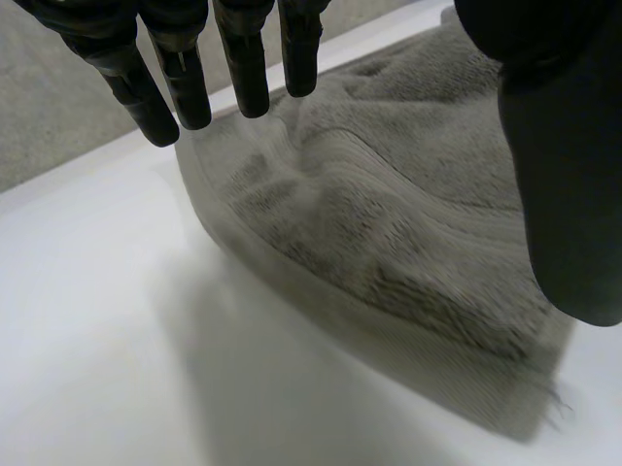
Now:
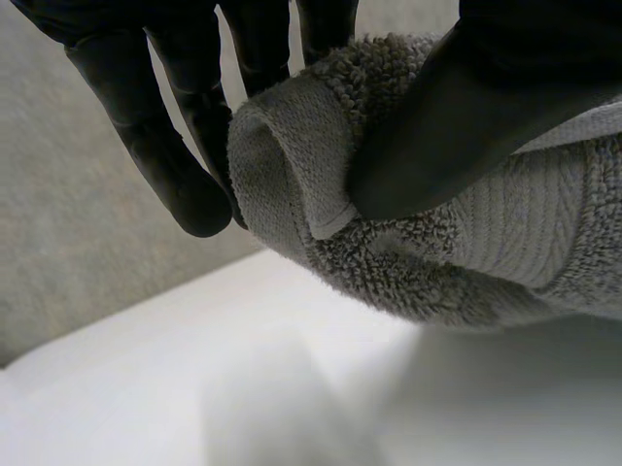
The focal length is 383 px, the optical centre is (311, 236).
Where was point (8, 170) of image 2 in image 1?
out of view
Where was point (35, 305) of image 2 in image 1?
out of view
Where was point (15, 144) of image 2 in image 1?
out of view
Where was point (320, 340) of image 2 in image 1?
[102, 210]
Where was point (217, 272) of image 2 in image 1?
[28, 182]
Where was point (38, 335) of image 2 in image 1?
out of view
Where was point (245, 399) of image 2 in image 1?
[13, 270]
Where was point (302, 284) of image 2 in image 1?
[106, 173]
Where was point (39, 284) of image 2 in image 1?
out of view
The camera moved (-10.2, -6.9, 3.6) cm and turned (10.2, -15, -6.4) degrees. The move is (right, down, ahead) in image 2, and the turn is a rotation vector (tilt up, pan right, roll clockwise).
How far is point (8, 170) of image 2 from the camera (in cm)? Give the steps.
Same point in image 1: out of view, so can't triangulate
Depth by eye ≈ 52.7 cm
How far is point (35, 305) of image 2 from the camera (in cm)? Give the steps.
Same point in image 1: out of view, so can't triangulate
Depth by eye ≈ 57.7 cm
